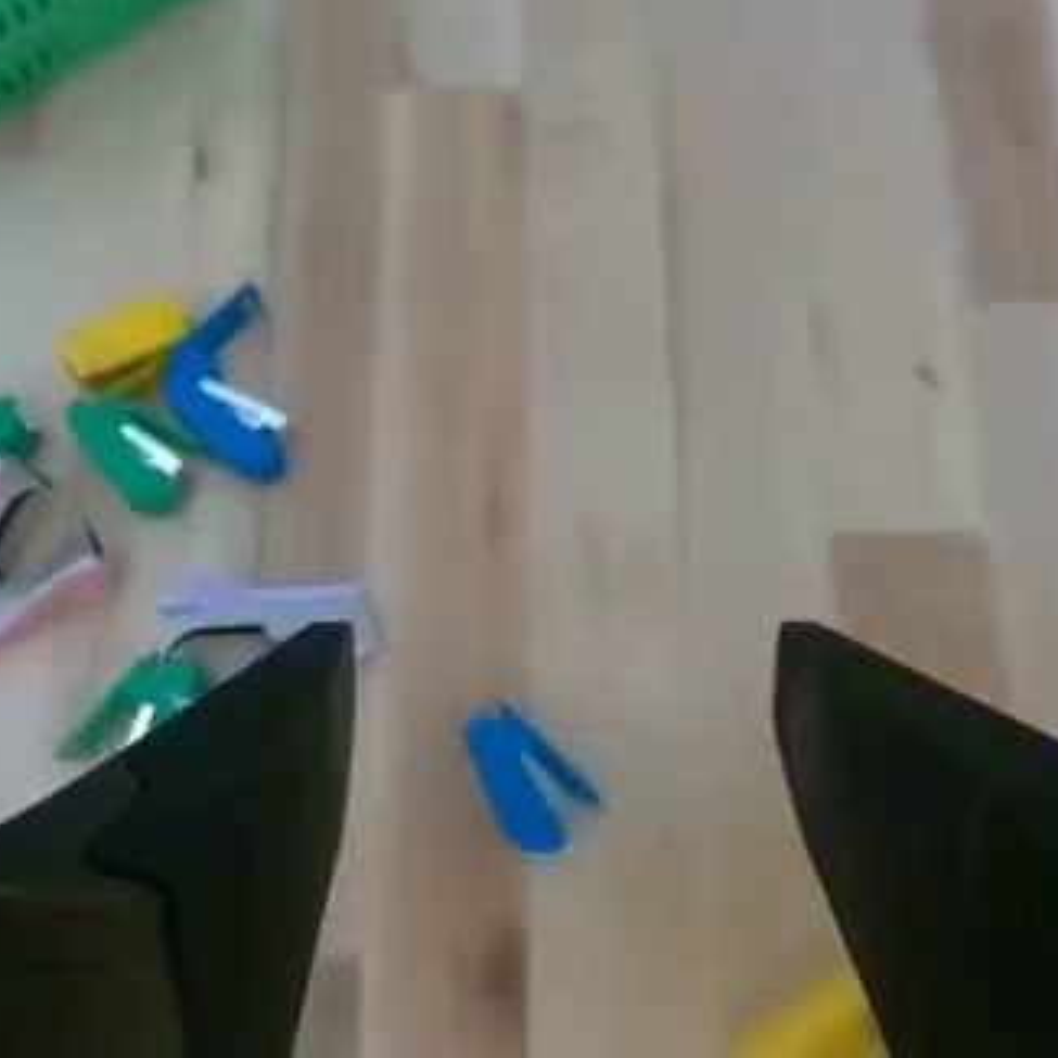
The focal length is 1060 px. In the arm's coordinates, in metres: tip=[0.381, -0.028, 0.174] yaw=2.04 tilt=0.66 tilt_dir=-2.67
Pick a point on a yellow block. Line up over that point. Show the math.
Yellow block: at (112, 346)
Going straight down, the gripper lands at: (519, 759)
Gap right in the picture ≈ -0.113 m
Gap up in the picture ≈ 0.111 m
Picture right, in the arm's axes = (cos(yaw), sin(yaw)) = (cos(2.04), sin(2.04)) = (-0.452, 0.892)
Picture up, in the arm's axes = (-sin(yaw), cos(yaw)) = (-0.892, -0.452)
Move = gap right · picture right + gap up · picture up = -0.113 · (-0.452, 0.892) + 0.111 · (-0.892, -0.452) = (-0.048, -0.151) m
New position = tip + move = (0.381, -0.028) + (-0.048, -0.151) = (0.333, -0.179) m
Distance to move = √((-0.048)² + (-0.151)²) = 0.158 m
Lined up to begin with (within 0.02 m)? 0.158 ≥ 0.02, so no
